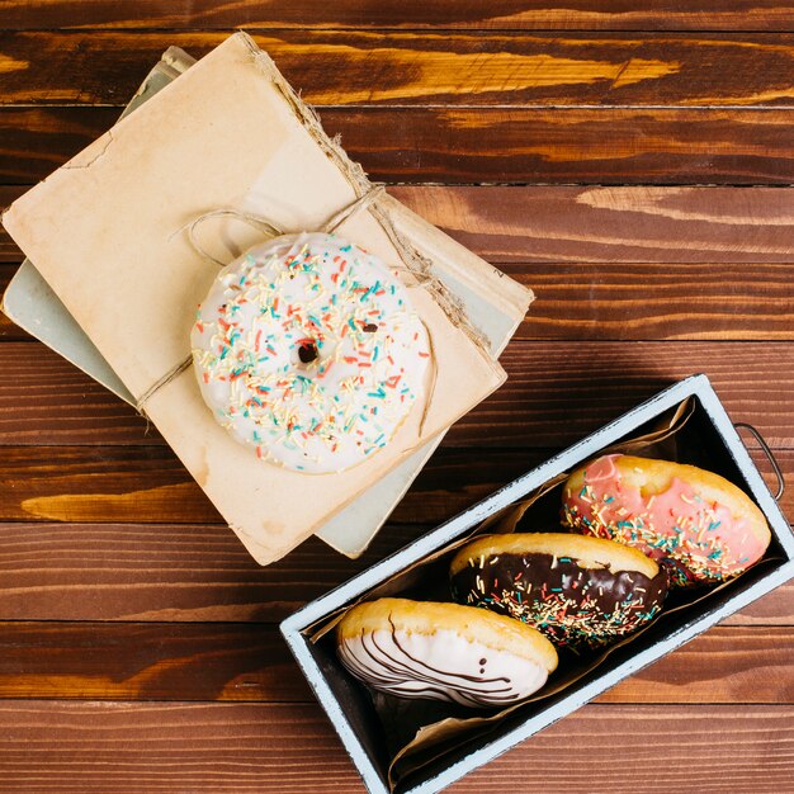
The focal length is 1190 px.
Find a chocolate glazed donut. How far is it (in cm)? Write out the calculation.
Pixel: (561, 595)
Edges: (452, 580), (657, 610)
Apparent size = √((657 - 452)² + (610 - 580)²) = 207 px
Actual size ≈ 8.3 cm
Depth = focal length × actual size / apparent size = 1190 × 8.3 / 207 = 47.7 cm
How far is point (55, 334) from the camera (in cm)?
51.2
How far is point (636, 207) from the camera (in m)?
0.574
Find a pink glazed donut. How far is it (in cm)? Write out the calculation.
Pixel: (669, 516)
Edges: (567, 481), (765, 547)
Apparent size = √((765 - 567)² + (547 - 481)²) = 209 px
Actual size ≈ 8.3 cm
Depth = focal length × actual size / apparent size = 1190 × 8.3 / 209 = 47.3 cm
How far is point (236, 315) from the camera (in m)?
0.462
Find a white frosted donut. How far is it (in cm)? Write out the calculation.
Pixel: (310, 351)
Edges: (244, 255), (376, 450)
Apparent size = √((376 - 244)² + (450 - 255)²) = 235 px
Actual size ≈ 9.3 cm
Depth = focal length × actual size / apparent size = 1190 × 9.3 / 235 = 47.1 cm
